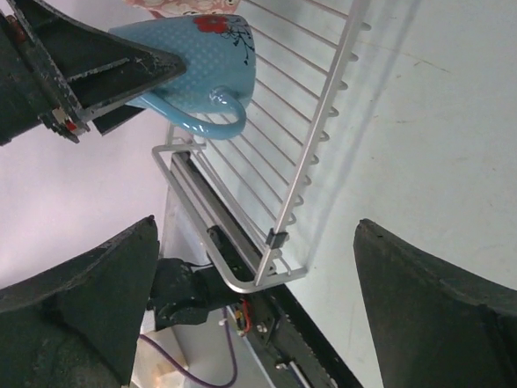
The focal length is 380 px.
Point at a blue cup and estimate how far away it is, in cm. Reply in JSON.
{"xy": [208, 39], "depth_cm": 28.0}
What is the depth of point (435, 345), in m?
0.081
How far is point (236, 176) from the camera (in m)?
0.560
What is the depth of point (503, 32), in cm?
24.5
